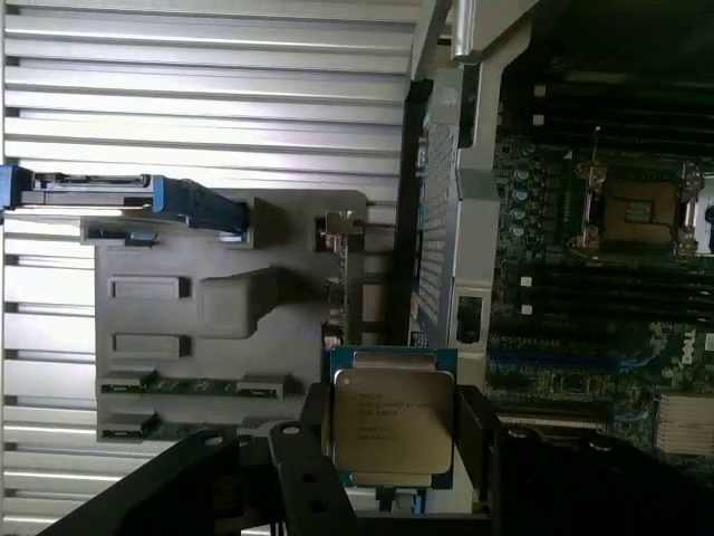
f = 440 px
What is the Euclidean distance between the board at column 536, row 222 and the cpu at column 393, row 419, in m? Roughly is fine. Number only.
0.24
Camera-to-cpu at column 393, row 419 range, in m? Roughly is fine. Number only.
0.14
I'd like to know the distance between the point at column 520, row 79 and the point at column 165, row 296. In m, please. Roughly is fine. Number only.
0.32
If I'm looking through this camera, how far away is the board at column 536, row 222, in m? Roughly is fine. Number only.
0.33
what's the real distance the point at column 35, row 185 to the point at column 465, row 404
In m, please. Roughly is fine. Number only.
0.21
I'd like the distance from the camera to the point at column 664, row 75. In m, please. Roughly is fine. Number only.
0.31
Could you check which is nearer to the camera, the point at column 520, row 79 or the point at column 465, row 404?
point at column 465, row 404
